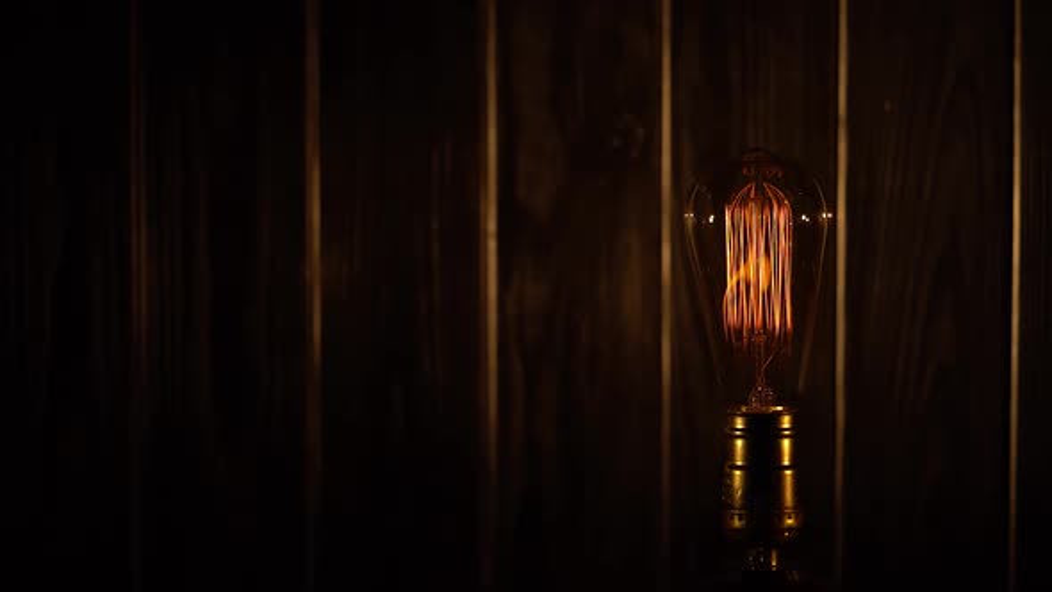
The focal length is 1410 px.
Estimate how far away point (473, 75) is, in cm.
69.2
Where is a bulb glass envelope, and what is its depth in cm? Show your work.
Position in the image: (758, 271)
Opposite edges: (755, 150), (762, 405)
Size in pixels = sqrt((762 - 755)**2 + (405 - 150)**2) = 255 px
True size ~ 11.2 cm
Depth = focal length * true size / size in pixels = 1410 * 11.2 / 255 = 61.9 cm
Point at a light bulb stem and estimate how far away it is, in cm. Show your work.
Position in the image: (760, 384)
Opposite edges: (760, 336), (762, 405)
Size in pixels = sqrt((762 - 760)**2 + (405 - 336)**2) = 69 px
True size ~ 3.1 cm
Depth = focal length * true size / size in pixels = 1410 * 3.1 / 69 = 63.3 cm
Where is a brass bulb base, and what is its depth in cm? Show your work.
Position in the image: (762, 487)
Opposite edges: (758, 407), (764, 571)
Size in pixels = sqrt((764 - 758)**2 + (571 - 407)**2) = 164 px
True size ~ 6.9 cm
Depth = focal length * true size / size in pixels = 1410 * 6.9 / 164 = 59.3 cm
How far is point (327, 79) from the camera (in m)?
0.695
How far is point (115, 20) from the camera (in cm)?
69.5
